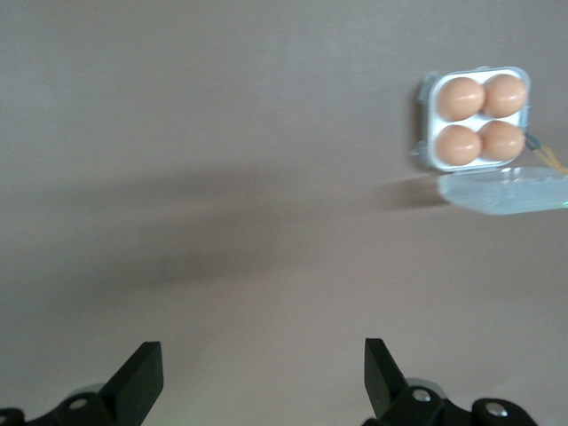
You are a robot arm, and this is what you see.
[request] Estimate how far from the lens the point at x=391, y=75 is. (Unit: meters) Format: JSON
[reply] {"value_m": 0.367}
[request] Is the point at x=113, y=19 at a shallower depth than the point at x=437, y=318? Format: JSON
[reply] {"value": true}
[request] What depth would a depth sensor at the camera report for the point at x=179, y=249 (meters)? Format: JSON
[reply] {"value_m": 0.407}
[request] Tell me the distance from the viewpoint to the point at x=347, y=16. (Unit: meters) Format: JSON
[reply] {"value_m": 0.346}
[request] Which is at a greater distance from the camera, the point at x=146, y=411 or the point at x=195, y=407? Format: JSON
[reply] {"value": "point at x=195, y=407"}
[request] Work out how far the point at x=437, y=318 is from the point at x=347, y=16. (Unit: meters) Format: JSON
[reply] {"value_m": 0.388}
[request] How far does the point at x=146, y=411 sit from the point at x=391, y=75 (meters)? Format: JSON
[reply] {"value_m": 0.367}
[request] Tell me the distance between the point at x=195, y=407 and the point at x=179, y=249. (Unit: meters) Format: JSON
[reply] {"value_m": 0.239}
